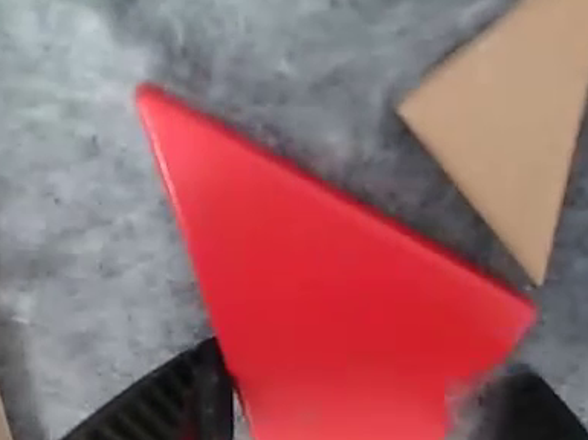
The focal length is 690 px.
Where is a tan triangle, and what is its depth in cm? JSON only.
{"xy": [526, 133], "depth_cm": 9.4}
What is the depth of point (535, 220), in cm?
9.8
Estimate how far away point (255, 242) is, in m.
0.102
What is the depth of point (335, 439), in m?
0.113
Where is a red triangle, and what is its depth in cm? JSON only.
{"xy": [333, 315], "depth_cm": 10.5}
